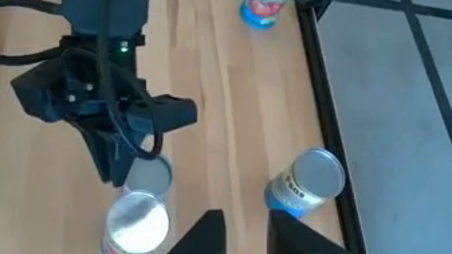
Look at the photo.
For the fingers to line up with the silver-topped can near column 307, row 184, the hand should shift 12cm to the right.
The forward distance from the fingertips along the gripper's axis to the silver-topped can near column 307, row 184 is 39cm.
